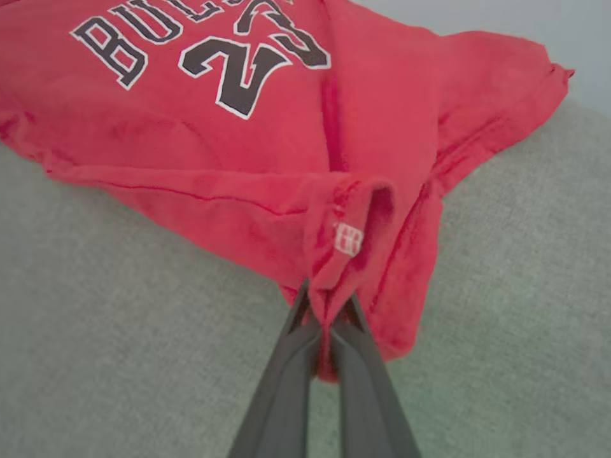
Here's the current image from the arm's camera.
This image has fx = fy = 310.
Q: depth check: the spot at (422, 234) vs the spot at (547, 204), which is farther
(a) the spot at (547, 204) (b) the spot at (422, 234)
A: a
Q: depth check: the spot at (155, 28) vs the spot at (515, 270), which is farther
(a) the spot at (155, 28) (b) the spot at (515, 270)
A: a
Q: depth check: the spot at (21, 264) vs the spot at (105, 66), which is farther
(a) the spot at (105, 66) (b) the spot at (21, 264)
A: a
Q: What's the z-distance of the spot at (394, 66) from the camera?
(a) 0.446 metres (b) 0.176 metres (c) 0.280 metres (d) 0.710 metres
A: b
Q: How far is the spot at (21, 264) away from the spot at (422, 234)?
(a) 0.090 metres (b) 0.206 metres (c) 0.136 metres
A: b
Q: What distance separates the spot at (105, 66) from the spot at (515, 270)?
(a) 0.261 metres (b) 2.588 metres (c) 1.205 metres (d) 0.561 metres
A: a
